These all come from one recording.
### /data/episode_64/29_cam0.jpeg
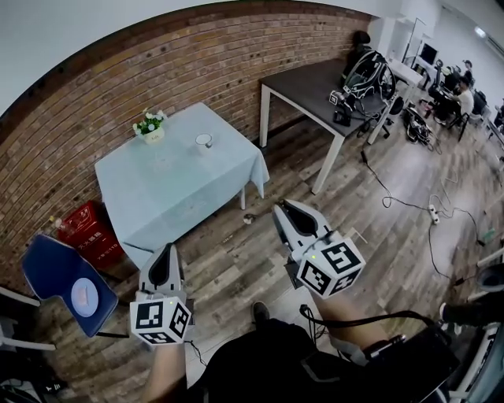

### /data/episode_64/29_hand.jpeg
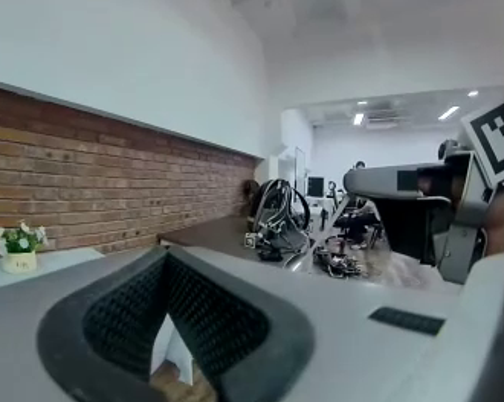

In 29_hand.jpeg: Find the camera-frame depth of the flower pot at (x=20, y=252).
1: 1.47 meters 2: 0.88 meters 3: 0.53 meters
3
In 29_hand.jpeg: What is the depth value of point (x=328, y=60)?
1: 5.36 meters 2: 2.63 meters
2
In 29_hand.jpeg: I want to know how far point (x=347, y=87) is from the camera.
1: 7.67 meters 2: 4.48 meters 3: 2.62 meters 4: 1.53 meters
3
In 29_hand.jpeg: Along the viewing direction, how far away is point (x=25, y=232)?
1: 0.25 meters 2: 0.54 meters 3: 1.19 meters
2
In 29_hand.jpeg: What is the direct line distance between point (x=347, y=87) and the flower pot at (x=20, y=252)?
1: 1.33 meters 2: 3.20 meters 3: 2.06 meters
2
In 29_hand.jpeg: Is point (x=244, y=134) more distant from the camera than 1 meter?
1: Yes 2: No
1
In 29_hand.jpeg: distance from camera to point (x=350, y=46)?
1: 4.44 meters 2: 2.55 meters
2
